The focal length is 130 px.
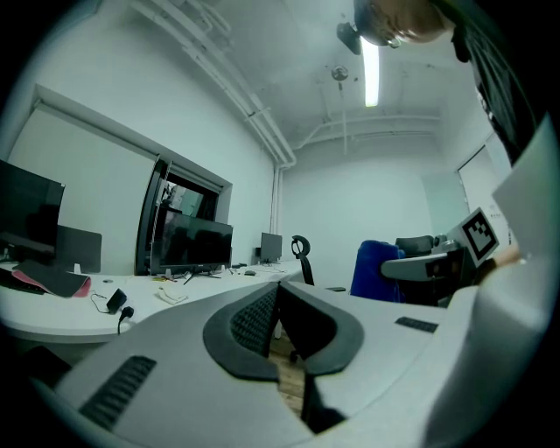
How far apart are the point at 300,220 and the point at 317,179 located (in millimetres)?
918

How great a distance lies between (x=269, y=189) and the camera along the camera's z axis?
2.451m

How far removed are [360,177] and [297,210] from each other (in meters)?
1.413

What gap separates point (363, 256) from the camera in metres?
0.191

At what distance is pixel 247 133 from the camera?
1.873 meters

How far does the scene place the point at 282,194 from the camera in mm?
2790

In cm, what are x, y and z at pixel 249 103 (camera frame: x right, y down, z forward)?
(-40.5, -164.2, 148.3)

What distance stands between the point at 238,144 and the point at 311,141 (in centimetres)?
163.0

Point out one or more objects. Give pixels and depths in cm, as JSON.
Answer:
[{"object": "wide dark monitor", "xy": [191, 244], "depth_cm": 83.8}]

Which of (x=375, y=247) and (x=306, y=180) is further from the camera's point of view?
(x=306, y=180)

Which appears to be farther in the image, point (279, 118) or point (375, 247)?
point (279, 118)

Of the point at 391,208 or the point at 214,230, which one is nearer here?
the point at 214,230

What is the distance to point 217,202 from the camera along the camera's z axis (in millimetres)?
1622

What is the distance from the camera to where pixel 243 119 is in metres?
1.764

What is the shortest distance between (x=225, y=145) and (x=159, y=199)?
98.9 cm

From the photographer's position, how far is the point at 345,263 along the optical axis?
6.898 feet

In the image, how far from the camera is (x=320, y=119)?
223.1 cm

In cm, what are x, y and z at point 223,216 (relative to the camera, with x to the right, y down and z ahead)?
(-66.5, -3.7, 152.6)
